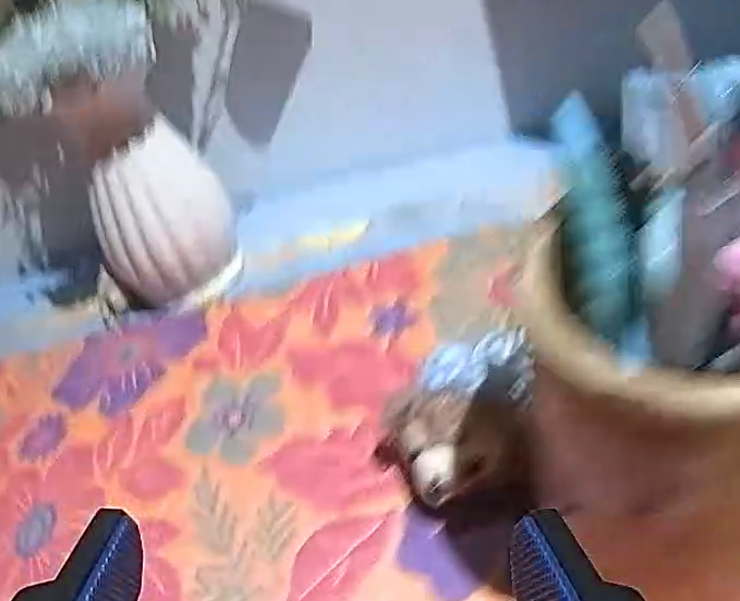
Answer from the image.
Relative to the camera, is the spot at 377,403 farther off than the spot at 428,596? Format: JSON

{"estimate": true}

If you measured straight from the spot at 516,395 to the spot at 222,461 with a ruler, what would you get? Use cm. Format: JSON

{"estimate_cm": 15.6}

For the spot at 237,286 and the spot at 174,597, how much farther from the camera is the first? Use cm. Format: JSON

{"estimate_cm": 18.6}

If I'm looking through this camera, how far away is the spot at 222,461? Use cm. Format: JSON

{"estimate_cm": 32.2}

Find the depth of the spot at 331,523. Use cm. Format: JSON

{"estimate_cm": 27.4}

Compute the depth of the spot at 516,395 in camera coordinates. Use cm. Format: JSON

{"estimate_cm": 24.5}

